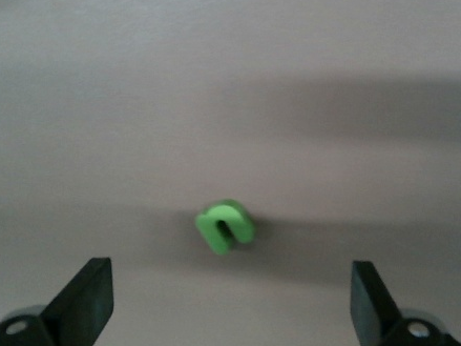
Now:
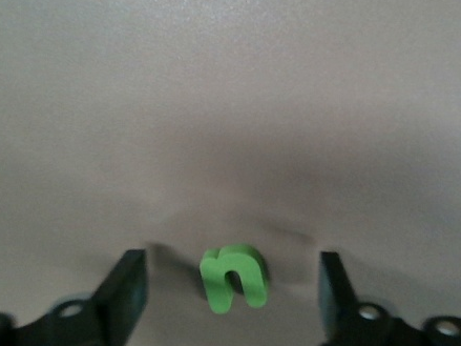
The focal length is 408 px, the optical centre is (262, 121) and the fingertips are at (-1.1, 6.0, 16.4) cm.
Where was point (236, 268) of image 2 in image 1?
[223, 219]
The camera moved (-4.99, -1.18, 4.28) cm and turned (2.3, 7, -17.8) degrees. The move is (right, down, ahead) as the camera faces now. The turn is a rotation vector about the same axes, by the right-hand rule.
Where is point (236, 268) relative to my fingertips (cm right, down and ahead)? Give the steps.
In image 1: (223, 219)
Lens distortion: small
Corrected for the turn = (223, 219) rotated by (-2.3, -7, 17.8) degrees = (140, 214)
Parallax in x = 140 - 236 = -96 px
Pixels from centre = 140 - 262 = -122 px
Depth = (focal length * move right - pixels from centre * move ahead) / parallax = (408 * (-4.99) - (-122) * 4.28) / (-96) = (-2035.92 - (-522.16)) / (-96) = -1513.76 / (-96) = 15.8 cm
Right of the camera = (x - centre x) * depth / focal length = (236 - 262) * 15.8 / 408 = -1.0 cm
Down from the camera = (y - centre y) * depth / focal length = (268 - 121) * 15.8 / 408 = 5.7 cm
From the fingertips = (right, down, depth) - fingertips = (-1.0, 5.7, 15.8) - (-1.1, 6.0, 16.4) = (0.1, -0.3, -0.6) cm
If I closed now, would that point be between the fingertips? yes
